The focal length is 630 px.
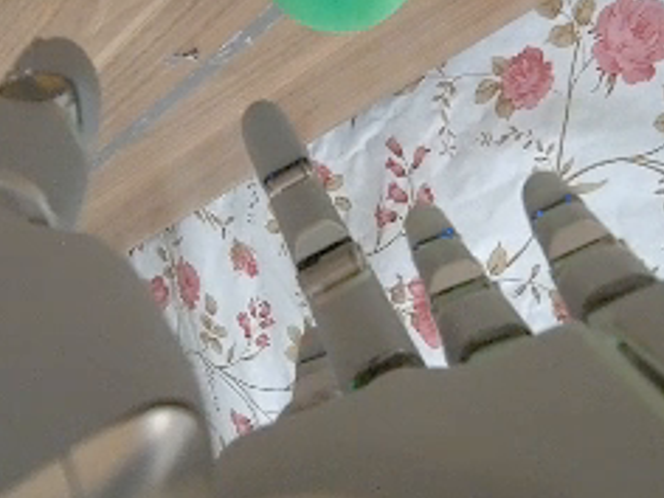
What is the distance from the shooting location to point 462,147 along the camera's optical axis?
1.978 ft

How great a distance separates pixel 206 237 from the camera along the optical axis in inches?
32.35

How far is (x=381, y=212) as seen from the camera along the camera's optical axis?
0.668 metres

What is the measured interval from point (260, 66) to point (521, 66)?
260 mm

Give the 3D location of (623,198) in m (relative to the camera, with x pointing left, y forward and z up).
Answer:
(-0.240, 0.533, 0.040)

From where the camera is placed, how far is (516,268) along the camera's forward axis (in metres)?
0.595

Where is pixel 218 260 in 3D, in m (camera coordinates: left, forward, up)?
(0.152, 0.819, -0.012)

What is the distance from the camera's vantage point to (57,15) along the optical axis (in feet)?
0.915

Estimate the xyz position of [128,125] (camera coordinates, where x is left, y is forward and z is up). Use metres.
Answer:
(0.147, 0.439, 0.082)

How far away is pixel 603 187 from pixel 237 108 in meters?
0.312

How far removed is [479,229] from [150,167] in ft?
1.023

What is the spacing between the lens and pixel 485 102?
58.3cm

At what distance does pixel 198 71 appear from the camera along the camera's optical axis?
0.395 m

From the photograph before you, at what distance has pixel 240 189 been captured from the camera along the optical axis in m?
0.783

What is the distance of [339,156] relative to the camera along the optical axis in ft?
2.264
